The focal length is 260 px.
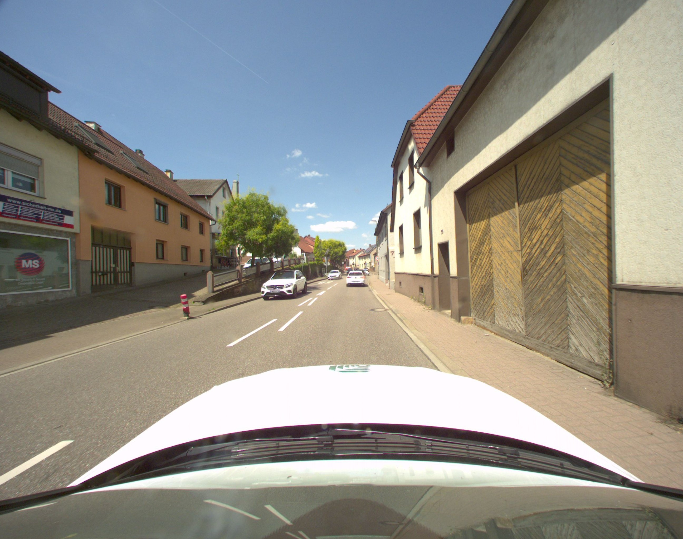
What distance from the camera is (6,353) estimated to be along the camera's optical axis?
522 centimetres

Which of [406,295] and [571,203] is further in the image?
[406,295]

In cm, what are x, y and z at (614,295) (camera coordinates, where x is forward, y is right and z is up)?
(271, 284, -28)

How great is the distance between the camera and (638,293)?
2487mm

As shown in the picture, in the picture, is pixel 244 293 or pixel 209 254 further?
pixel 209 254

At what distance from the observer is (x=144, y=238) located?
51.0 feet

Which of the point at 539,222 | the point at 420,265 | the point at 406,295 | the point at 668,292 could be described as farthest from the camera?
the point at 406,295

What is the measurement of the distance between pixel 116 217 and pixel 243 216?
6.46 metres

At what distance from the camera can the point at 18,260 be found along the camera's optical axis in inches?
358

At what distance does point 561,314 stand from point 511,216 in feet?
6.44

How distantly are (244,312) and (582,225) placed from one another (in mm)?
10002

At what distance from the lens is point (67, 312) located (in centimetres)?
908

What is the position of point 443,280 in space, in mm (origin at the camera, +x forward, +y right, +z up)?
(8169, 3119, -393)

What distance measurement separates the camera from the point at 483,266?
595cm

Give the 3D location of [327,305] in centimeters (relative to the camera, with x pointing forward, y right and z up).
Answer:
(1130, -85, -163)

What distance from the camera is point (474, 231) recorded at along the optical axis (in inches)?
250

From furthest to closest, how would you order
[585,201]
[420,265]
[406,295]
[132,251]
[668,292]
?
[132,251], [406,295], [420,265], [585,201], [668,292]

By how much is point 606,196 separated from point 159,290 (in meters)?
18.1

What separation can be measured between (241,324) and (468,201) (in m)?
7.16

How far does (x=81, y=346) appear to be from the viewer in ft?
19.0

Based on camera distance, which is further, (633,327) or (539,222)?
(539,222)

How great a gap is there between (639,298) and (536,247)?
1.97 m

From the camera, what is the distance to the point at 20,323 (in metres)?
7.38
